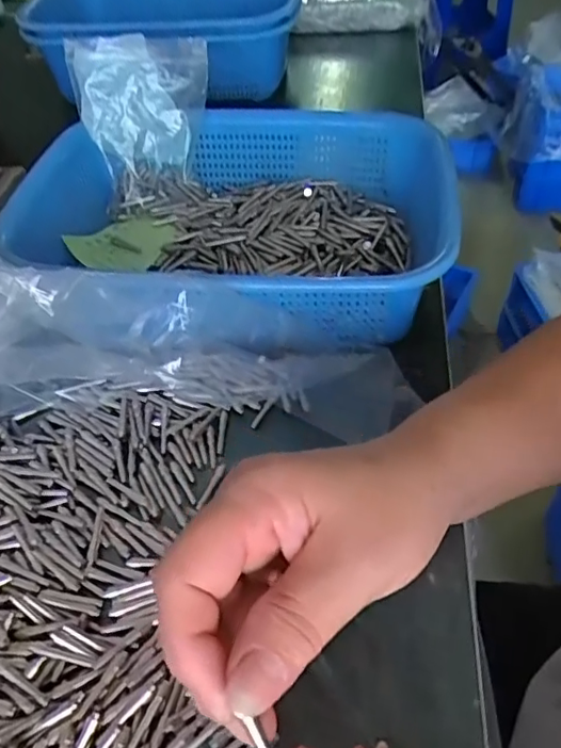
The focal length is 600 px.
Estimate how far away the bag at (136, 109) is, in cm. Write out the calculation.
Edges: (136, 34), (136, 203)
Actual size ≈ 12.9 cm
Apparent size = 203 - 34 = 169 px
Depth = focal length * actual size / apparent size = 600 * 12.9 / 169 = 45.8 cm
